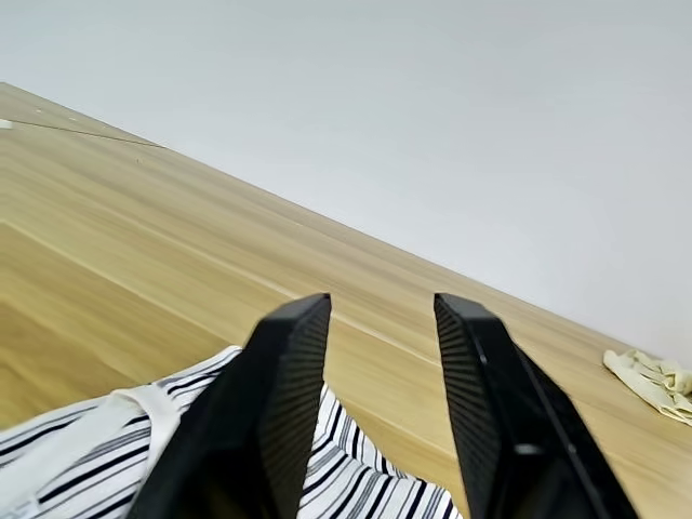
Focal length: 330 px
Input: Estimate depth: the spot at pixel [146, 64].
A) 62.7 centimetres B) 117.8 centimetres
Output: A)
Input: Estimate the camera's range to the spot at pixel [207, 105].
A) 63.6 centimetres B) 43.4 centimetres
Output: A)
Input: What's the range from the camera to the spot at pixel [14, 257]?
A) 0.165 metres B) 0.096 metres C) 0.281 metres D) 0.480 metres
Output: C)
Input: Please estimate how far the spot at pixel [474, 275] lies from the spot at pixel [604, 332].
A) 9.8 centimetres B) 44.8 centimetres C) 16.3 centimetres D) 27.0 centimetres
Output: D)
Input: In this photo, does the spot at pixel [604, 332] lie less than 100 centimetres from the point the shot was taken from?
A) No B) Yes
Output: B)
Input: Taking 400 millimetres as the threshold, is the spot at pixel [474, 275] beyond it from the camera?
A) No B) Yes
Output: B)
